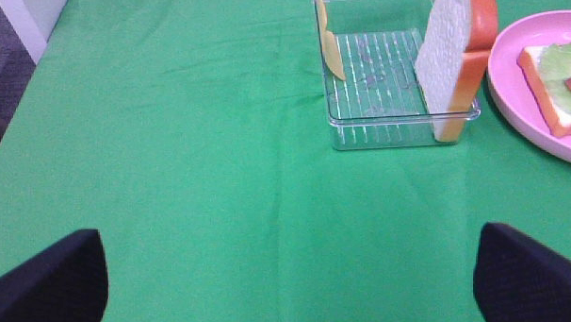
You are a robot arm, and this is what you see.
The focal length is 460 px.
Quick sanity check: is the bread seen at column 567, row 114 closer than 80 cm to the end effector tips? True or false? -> True
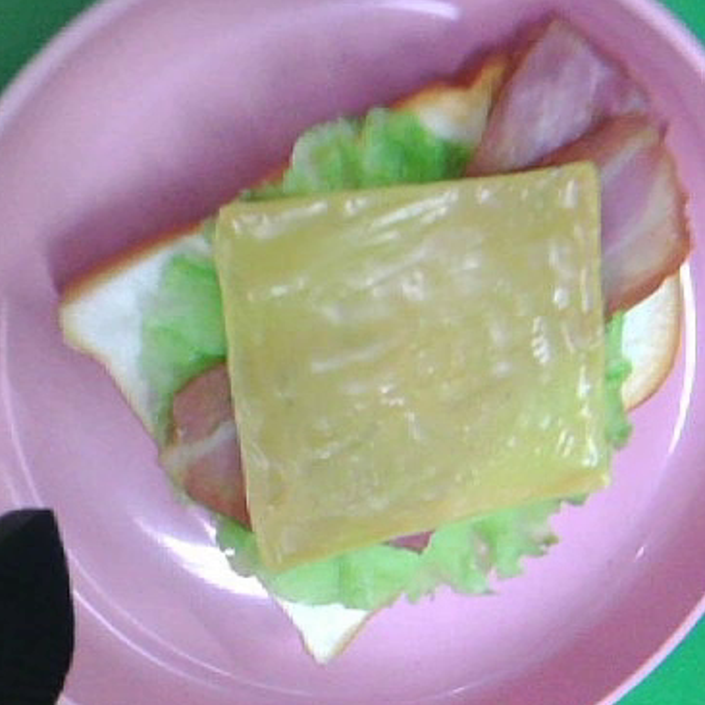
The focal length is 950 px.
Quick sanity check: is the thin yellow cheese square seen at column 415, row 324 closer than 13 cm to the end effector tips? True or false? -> True
